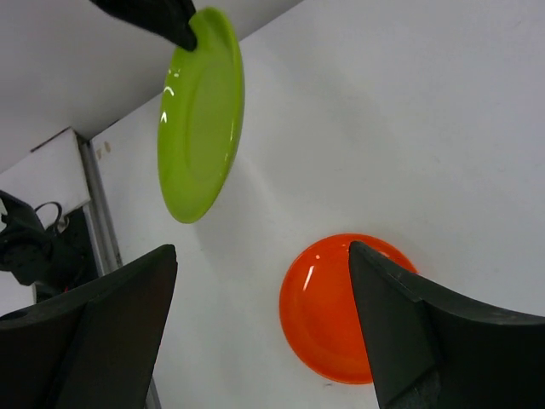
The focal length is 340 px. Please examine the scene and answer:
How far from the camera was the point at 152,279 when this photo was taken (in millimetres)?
120

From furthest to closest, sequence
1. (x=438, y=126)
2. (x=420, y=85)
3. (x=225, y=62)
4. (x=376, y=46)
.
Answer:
(x=376, y=46) → (x=420, y=85) → (x=438, y=126) → (x=225, y=62)

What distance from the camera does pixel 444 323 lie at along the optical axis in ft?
0.213

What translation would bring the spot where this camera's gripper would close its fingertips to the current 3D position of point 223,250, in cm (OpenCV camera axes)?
(-6.0, 3.6, 28.5)

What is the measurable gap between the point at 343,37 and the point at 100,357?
0.561 metres

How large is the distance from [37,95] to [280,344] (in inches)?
22.63

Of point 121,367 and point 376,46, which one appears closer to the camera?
point 121,367

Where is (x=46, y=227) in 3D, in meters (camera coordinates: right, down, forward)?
(-0.373, 0.033, 0.546)

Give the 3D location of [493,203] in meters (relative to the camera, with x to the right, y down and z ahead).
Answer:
(0.235, -0.004, 0.357)

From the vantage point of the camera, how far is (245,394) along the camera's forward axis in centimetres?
35.3

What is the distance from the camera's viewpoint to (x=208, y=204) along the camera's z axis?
0.740 ft

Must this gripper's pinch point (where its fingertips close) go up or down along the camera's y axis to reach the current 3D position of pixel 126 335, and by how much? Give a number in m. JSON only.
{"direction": "down", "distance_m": 0.019}

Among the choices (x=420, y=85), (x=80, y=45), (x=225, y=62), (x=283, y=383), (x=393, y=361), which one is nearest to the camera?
(x=393, y=361)

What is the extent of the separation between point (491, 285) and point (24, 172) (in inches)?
29.95

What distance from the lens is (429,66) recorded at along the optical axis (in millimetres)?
456

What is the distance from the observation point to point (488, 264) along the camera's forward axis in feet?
1.097

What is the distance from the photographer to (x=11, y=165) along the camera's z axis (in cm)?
64.6

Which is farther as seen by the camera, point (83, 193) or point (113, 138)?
point (113, 138)

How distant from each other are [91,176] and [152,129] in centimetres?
13.2

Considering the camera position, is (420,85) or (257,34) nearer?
(420,85)

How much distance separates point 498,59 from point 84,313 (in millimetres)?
529

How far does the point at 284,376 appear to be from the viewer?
34.9 cm

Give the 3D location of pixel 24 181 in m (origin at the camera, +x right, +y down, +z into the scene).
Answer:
(-0.462, -0.046, 0.614)

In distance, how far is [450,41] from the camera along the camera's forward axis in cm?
46.3

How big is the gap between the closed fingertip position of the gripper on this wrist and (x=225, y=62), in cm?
14.7

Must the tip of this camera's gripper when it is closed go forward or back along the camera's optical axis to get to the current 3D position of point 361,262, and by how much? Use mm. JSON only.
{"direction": "back", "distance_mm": 23}

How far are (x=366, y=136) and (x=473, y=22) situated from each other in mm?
230
